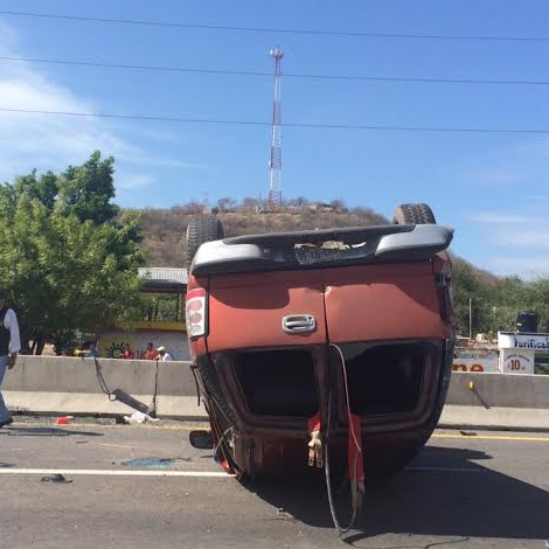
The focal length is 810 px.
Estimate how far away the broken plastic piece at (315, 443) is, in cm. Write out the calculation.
Edges: (316, 413), (316, 467)
Actual size ≈ 35.3 cm
Apparent size = 467 - 413 = 54 px
Distance = focal length × actual size / apparent size = 810 × 35.3 / 54 = 529.5 cm
